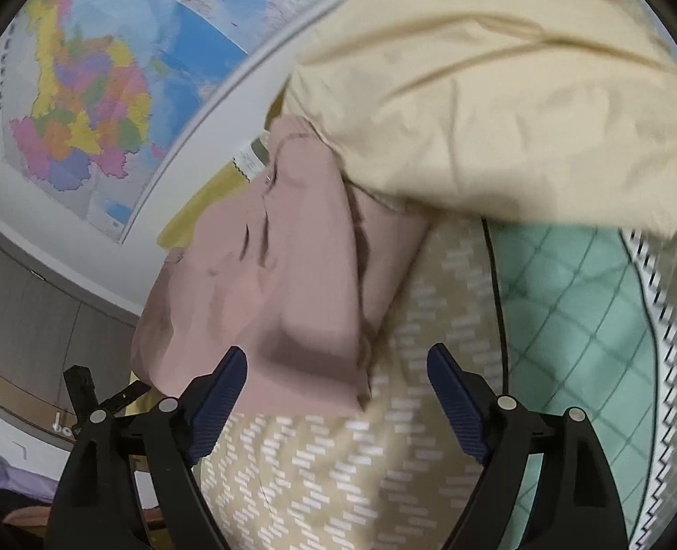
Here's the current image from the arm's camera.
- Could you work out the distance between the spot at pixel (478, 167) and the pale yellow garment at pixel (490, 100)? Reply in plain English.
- The Euclidean distance from the spot at pixel (478, 167) to the pale yellow garment at pixel (490, 100) measures 1.8 in.
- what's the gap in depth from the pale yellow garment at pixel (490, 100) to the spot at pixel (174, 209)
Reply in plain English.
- Measured from the camera, the spot at pixel (174, 209) sits behind the pale yellow garment at pixel (490, 100) by 18.6 in.
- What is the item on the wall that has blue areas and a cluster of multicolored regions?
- It is a map.
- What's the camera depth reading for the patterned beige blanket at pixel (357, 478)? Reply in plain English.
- The depth at the patterned beige blanket at pixel (357, 478) is 5.0 in.
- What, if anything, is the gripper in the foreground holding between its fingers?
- The gripper's fingers are open and it isn't holding anything.
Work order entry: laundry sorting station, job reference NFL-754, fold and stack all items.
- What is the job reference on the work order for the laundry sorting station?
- The job reference is NFL-754.
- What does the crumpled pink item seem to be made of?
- Fabric or cloth.
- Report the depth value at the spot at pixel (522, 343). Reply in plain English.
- The depth at the spot at pixel (522, 343) is 4.4 in.
